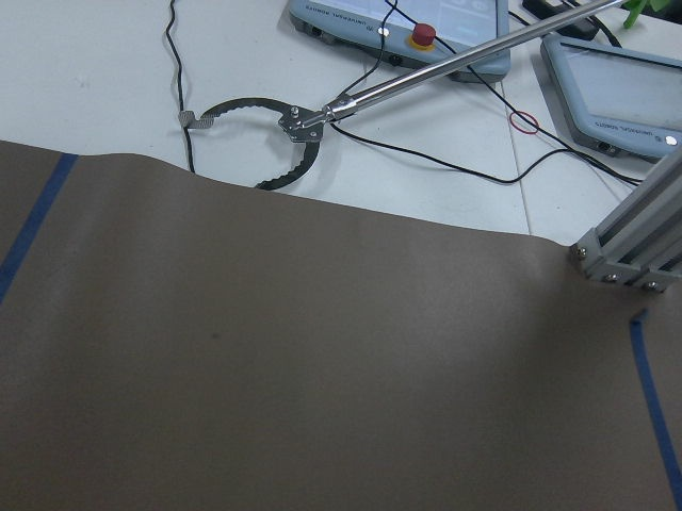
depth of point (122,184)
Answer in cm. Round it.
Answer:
33
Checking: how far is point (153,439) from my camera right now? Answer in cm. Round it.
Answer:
25
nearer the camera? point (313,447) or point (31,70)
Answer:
point (313,447)
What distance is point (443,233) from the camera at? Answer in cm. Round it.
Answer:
36
